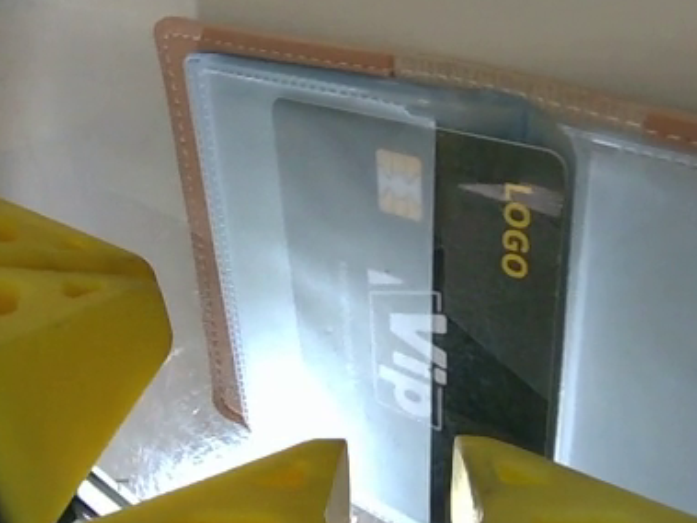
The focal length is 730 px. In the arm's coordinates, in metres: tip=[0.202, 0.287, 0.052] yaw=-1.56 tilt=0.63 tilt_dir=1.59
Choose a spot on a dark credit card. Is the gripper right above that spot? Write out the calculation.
Dark credit card: at (425, 234)
Going straight down, the gripper lands at: (516, 355)
Gap right in the image ≈ -0.018 m
Gap up in the image ≈ 0.016 m
Image right, in the arm's axes = (cos(yaw), sin(yaw)) = (cos(-1.56), sin(-1.56)) = (0.011, -1.000)
Image up, in the arm's axes = (-sin(yaw), cos(yaw)) = (1.000, 0.011)
Move = gap right · image right + gap up · image up = -0.018 · (0.011, -1.000) + 0.016 · (1.000, 0.011) = (0.016, 0.018) m
Target = tip + move = (0.202, 0.287) + (0.016, 0.018) = (0.218, 0.305) m
Distance to move = √(0.016² + 0.018²) = 0.024 m
Lined up (within 0.02 m)? 0.024 ≥ 0.02, so no
